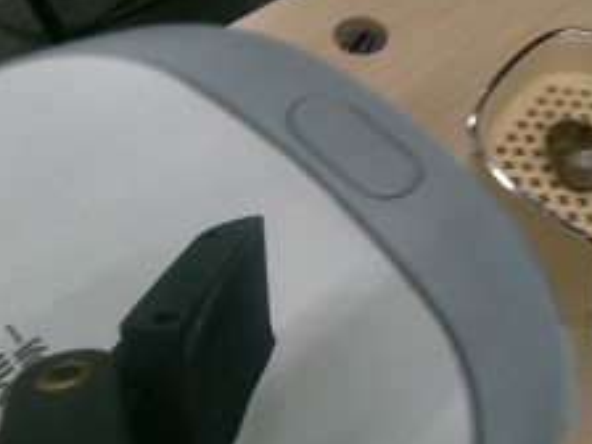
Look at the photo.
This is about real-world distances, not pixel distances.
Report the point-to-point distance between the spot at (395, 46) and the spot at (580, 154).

The 3D distance between the spot at (395, 46) and the spot at (580, 154) comes to 25.5 centimeters.

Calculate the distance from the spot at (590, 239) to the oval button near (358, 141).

In the real scene, the spot at (590, 239) and the oval button near (358, 141) are separated by 17.2 centimeters, point to point.

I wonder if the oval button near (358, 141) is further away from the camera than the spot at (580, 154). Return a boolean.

False

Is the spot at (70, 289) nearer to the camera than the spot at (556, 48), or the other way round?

Between the spot at (556, 48) and the spot at (70, 289), the lens is nearest to the spot at (70, 289).

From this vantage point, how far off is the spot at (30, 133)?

Relative to the camera, the spot at (30, 133) sits at a depth of 15.6 centimeters.

